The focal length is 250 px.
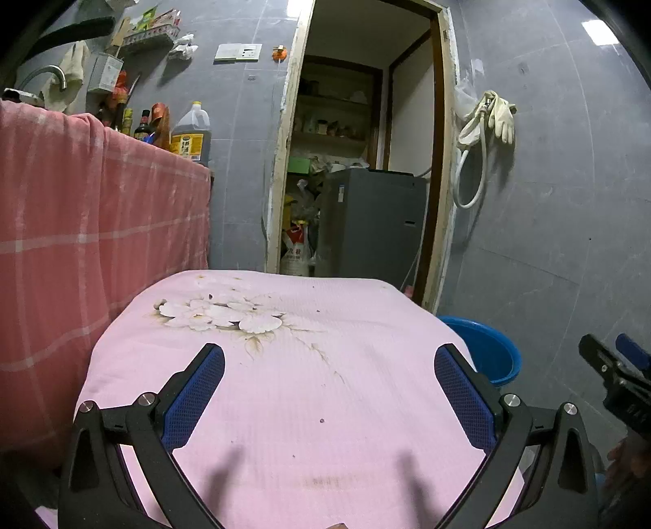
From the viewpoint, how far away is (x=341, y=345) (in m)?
0.248

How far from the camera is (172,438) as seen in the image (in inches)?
2.21

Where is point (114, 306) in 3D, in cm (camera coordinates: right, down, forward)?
(-30.8, 4.7, 26.0)

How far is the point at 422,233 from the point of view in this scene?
1400 millimetres

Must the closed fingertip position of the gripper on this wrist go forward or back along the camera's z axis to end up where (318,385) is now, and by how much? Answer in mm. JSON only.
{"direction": "forward", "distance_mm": 59}

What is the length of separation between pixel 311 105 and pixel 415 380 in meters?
2.301

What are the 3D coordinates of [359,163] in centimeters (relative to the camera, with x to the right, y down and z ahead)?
(28.7, -98.0, 205.8)

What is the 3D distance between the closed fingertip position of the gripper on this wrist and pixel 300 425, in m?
0.075

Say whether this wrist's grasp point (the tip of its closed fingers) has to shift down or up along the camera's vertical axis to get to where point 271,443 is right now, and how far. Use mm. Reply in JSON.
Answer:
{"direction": "down", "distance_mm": 76}

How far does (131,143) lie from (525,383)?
3.901 feet

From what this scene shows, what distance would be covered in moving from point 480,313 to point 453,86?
1.048 m

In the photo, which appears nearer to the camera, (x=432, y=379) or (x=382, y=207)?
(x=432, y=379)

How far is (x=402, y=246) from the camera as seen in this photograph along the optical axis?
54.49 inches

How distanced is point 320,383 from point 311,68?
98.86 inches

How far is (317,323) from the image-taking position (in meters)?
0.291

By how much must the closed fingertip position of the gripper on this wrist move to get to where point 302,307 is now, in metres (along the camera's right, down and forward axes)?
(-0.036, 0.013, 0.227)

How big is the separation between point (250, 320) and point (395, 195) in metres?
1.215

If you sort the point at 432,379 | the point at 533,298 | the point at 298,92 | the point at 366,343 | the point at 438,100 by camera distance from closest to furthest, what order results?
1. the point at 432,379
2. the point at 366,343
3. the point at 533,298
4. the point at 438,100
5. the point at 298,92

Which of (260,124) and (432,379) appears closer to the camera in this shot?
(432,379)

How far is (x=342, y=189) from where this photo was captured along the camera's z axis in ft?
4.222

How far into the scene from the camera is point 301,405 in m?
0.167

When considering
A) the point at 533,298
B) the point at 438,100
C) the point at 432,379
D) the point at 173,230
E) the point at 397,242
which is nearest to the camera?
the point at 432,379

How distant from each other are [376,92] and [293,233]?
61.06 inches

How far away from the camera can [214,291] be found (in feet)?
1.192

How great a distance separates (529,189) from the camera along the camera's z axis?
63.6 centimetres

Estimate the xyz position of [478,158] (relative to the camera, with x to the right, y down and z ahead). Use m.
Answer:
(0.652, -0.496, 0.846)

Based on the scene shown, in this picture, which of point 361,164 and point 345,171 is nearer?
point 345,171
